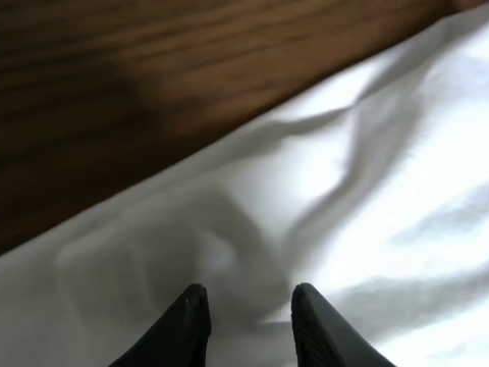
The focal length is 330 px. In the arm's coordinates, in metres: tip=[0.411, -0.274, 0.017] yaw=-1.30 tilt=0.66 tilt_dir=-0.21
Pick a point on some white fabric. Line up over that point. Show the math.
White fabric: pixel (363, 195)
Spot straight below the gripper: (235, 292)
Gap right in the picture ≈ 0.045 m
Gap up in the picture ≈ 0.032 m
Picture right, in the arm's axes = (cos(yaw), sin(yaw)) = (cos(-1.30), sin(-1.30)) = (0.267, -0.964)
Picture up, in the arm's axes = (-sin(yaw), cos(yaw)) = (0.964, 0.267)
Move = gap right * picture right + gap up * picture up = 0.045 * (0.267, -0.964) + 0.032 * (0.964, 0.267) = (0.043, -0.035) m
Target = tip + move = (0.411, -0.274) + (0.043, -0.035) = (0.454, -0.309) m
Length of the move = sqrt(0.043^2 + (-0.035)^2) = 0.055 m
Lined up to begin with (within 0.02 m)? 0.055 >= 0.02, so no
